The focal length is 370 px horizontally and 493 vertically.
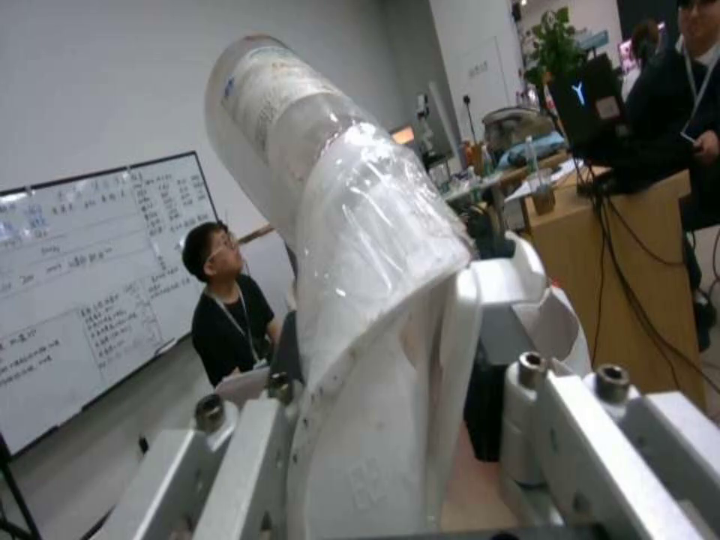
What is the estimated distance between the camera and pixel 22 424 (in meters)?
1.66

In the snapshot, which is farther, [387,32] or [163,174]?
[387,32]

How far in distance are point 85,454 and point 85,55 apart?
180.8 centimetres

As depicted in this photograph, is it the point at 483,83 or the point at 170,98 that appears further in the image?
the point at 483,83

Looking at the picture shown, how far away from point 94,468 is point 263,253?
61.31 inches

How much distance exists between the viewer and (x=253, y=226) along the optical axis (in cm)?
307.1

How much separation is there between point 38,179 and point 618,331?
281.8 cm

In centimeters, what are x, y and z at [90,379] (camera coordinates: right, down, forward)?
(-141.6, 41.7, 189.8)

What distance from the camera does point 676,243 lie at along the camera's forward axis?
1.19 meters

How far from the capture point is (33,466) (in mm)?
1816

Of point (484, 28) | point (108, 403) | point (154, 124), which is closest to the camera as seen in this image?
point (108, 403)

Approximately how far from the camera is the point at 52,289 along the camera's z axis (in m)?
1.81

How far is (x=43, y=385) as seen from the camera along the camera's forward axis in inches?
68.46

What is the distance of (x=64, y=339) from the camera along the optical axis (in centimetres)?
182.8

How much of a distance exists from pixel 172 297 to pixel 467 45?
4.63m

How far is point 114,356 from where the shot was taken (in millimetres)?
2006

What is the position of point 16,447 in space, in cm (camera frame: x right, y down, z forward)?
(-155.5, 58.9, 163.8)

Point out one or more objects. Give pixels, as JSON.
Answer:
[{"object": "cup", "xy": [337, 224]}]
